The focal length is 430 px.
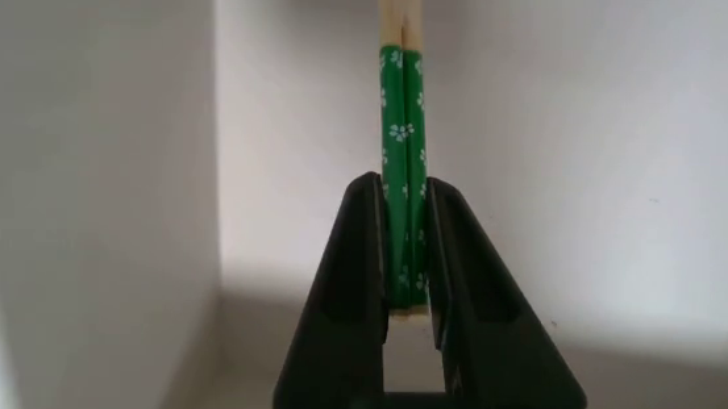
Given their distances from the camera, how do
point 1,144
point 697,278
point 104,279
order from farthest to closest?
point 697,278, point 104,279, point 1,144

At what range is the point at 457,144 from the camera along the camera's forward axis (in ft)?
0.69

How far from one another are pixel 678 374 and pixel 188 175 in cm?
29.0

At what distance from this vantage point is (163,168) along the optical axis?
184 mm

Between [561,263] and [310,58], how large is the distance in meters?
0.17

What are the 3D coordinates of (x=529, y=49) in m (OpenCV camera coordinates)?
(0.074, -0.069, 0.189)

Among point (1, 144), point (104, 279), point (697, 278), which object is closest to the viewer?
point (1, 144)

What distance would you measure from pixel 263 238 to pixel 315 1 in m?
0.13

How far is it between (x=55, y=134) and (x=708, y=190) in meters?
0.27

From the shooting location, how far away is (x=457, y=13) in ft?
0.61

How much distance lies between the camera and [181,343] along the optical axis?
0.23m

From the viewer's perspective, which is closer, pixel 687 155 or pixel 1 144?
pixel 1 144

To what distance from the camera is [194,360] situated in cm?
24.3

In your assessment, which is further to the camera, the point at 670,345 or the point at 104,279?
the point at 670,345

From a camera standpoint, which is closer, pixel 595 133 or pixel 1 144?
pixel 1 144

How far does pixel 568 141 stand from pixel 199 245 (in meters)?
0.19

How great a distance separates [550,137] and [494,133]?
1.05 inches

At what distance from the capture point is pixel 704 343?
0.771ft

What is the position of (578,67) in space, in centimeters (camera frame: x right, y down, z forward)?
(9.6, -6.1, 19.0)

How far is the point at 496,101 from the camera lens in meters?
0.20

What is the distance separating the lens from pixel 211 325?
0.846 ft

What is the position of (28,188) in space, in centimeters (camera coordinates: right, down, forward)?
(-9.6, -0.5, 12.4)

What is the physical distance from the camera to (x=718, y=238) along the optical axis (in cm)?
21.1
